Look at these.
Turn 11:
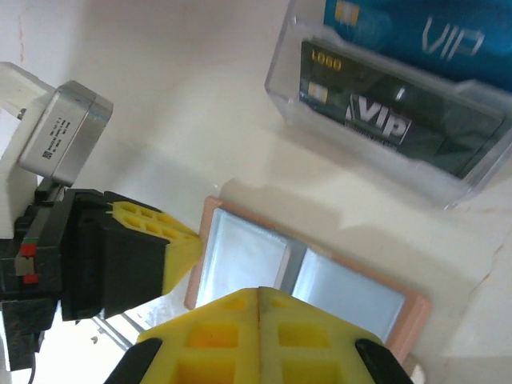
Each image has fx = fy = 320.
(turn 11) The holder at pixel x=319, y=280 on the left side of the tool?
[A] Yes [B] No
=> B
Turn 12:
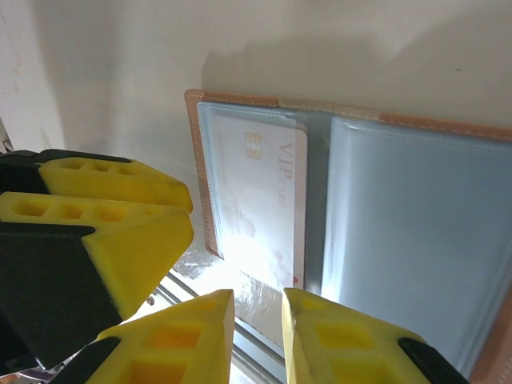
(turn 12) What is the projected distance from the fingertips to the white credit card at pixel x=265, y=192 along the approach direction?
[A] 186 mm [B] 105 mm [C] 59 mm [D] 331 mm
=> C
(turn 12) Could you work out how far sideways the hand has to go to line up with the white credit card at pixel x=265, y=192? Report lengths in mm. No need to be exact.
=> right by 3 mm
